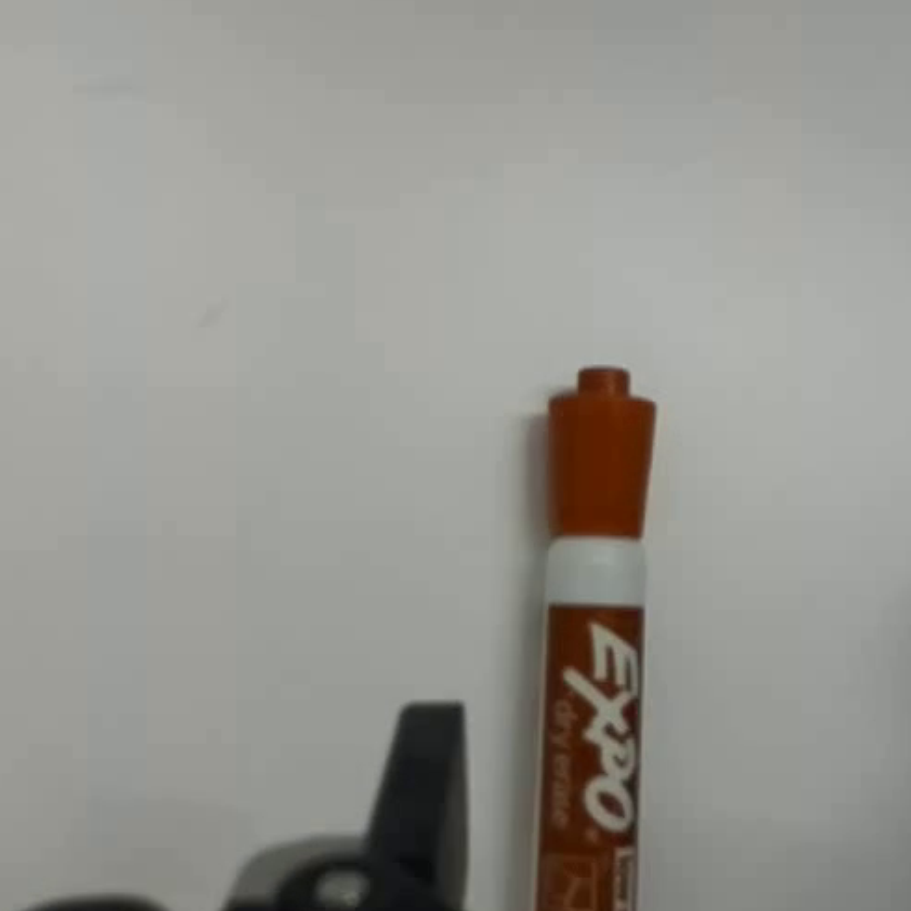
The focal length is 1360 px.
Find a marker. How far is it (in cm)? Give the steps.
Position in the image: (601, 421)
Edge pixels: (544, 671), (643, 675)
Size in the image = √((643 − 544)² + (675 − 671)²) = 99 px
Real size ≈ 1.7 cm
Depth = focal length × real size ÷ size in the image = 1360 × 1.7 ÷ 99 = 23.4 cm
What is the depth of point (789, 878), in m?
0.248
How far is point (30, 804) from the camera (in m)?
0.220
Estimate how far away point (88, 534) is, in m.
0.223
